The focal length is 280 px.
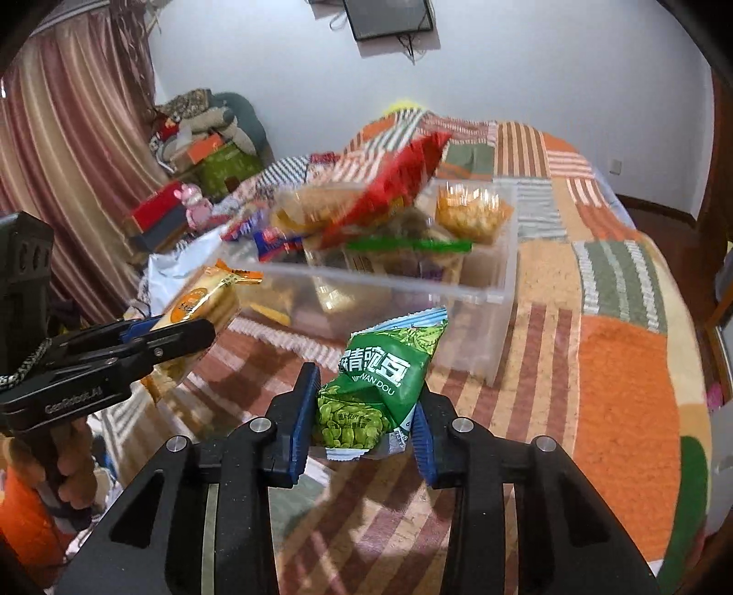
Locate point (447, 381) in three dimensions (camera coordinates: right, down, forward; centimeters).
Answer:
(5.8, 5.0, 17.4)

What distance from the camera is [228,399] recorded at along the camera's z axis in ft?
0.642

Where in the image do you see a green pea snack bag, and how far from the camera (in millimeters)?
(380,380), 93 millimeters

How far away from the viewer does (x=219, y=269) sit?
0.173m

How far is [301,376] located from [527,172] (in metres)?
0.582

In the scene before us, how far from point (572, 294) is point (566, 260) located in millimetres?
51

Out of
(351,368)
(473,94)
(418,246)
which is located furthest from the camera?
(473,94)

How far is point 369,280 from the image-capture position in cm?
15.5

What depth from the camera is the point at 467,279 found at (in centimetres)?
23.6

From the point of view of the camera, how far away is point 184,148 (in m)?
1.196

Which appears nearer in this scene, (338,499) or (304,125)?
(338,499)

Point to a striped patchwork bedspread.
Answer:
(619, 366)

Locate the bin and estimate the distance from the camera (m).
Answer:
(500, 316), 0.127 m

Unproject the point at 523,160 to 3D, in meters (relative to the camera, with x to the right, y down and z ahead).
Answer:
(0.351, -0.307, 0.473)

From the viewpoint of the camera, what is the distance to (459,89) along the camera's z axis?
1069 mm

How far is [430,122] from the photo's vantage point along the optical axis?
1.934 feet

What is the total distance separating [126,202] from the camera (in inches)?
47.73

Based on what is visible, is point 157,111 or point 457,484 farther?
point 157,111

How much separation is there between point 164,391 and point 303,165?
3.412 feet

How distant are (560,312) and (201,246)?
852 millimetres
